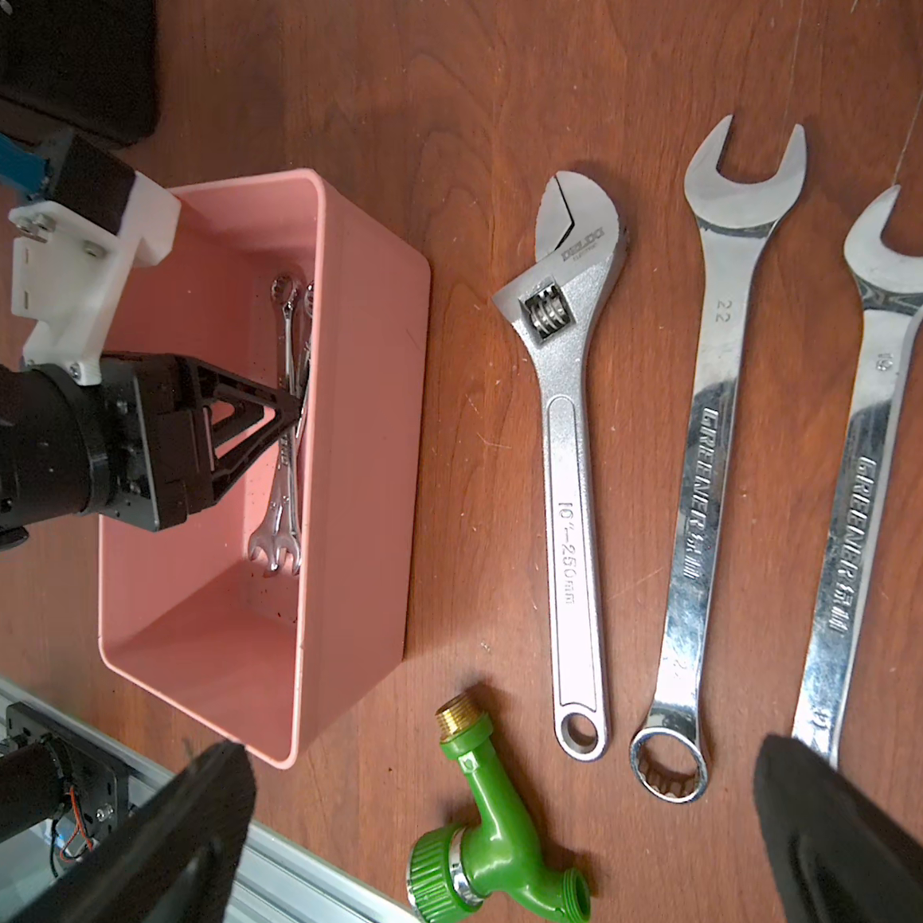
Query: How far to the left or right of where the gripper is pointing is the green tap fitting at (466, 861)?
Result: left by 2.4 cm
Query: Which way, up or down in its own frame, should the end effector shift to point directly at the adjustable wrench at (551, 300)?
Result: up
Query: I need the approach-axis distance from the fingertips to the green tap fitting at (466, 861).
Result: approximately 8.9 cm
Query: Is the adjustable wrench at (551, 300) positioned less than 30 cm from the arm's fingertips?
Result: yes
